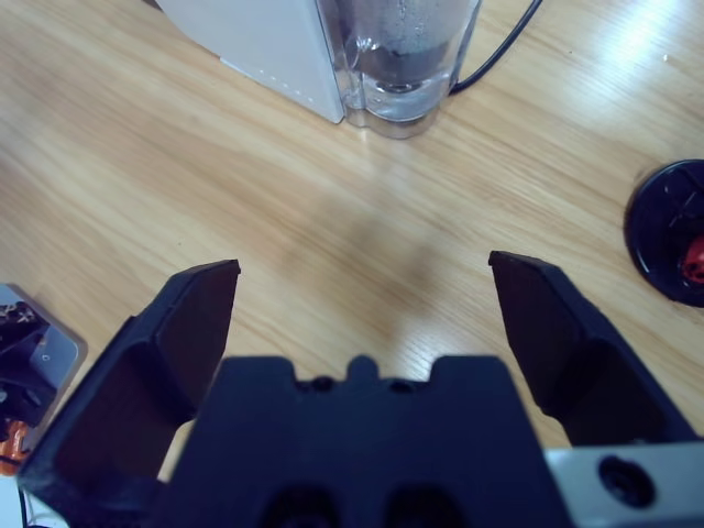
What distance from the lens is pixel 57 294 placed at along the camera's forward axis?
283mm

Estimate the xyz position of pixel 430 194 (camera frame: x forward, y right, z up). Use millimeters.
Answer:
(261, 56, 68)

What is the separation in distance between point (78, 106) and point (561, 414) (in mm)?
430

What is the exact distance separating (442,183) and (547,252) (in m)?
0.096

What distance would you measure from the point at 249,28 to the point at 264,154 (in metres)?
0.088

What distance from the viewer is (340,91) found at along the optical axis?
0.233 meters

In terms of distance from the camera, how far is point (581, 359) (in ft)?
0.242

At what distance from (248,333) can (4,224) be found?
0.263 metres

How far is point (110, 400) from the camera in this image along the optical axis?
0.064 metres

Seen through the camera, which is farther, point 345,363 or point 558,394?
point 345,363

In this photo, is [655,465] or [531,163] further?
[531,163]

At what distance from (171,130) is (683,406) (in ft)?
1.521

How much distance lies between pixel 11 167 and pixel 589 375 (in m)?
0.466

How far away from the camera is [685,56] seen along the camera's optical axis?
0.821 feet

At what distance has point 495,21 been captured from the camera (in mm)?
267

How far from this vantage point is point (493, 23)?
0.876 feet

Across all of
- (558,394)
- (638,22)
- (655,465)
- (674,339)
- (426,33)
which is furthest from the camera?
(638,22)

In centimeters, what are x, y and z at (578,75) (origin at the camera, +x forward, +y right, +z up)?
(25.8, 17.4, 16.4)

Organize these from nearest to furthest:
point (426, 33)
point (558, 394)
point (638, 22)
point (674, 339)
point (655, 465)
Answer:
point (655, 465)
point (558, 394)
point (426, 33)
point (674, 339)
point (638, 22)

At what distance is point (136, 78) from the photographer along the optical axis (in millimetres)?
294

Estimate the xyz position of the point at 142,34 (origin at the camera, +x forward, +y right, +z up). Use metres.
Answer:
(0.298, -0.205, 0.230)

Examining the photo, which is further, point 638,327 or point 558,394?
point 638,327

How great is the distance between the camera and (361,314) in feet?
0.844
